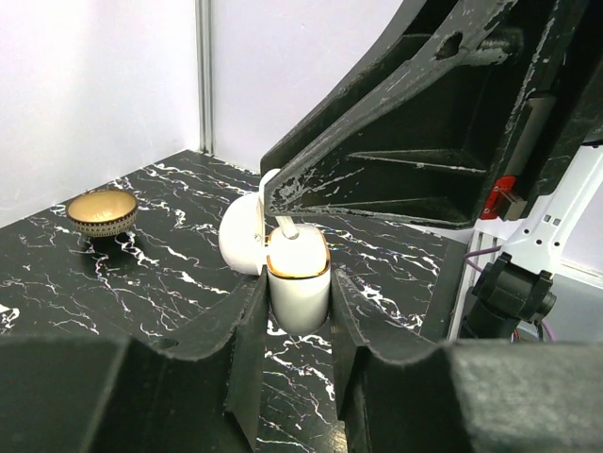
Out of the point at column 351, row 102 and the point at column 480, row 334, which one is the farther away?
The point at column 480, row 334

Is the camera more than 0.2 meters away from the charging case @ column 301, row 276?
No

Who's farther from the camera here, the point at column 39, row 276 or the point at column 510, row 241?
The point at column 39, row 276

